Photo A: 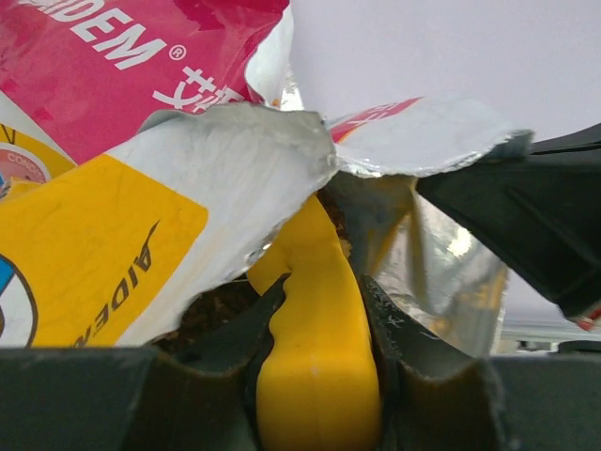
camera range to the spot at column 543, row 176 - 6 in
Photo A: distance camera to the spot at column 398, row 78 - 24 in
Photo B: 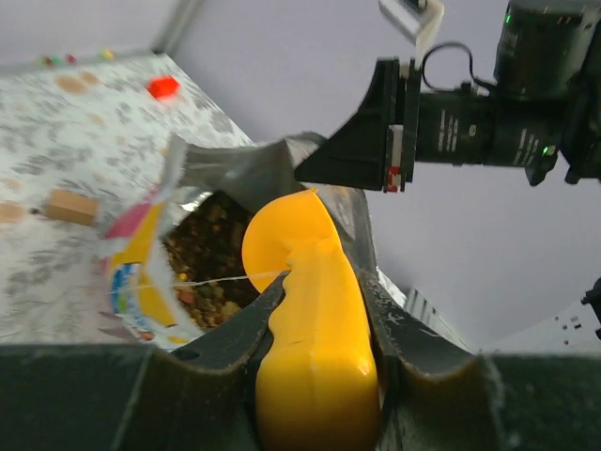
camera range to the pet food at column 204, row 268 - 16 in
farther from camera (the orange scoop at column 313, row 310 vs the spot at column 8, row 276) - the spot at column 8, row 276
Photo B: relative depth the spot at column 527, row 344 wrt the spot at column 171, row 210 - 8 in
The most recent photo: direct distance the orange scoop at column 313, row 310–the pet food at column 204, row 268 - 12 in
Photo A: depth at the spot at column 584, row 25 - 20 in
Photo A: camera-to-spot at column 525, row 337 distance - 27 in
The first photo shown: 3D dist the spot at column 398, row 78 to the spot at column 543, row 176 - 20 in
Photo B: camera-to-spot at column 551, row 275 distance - 30 in
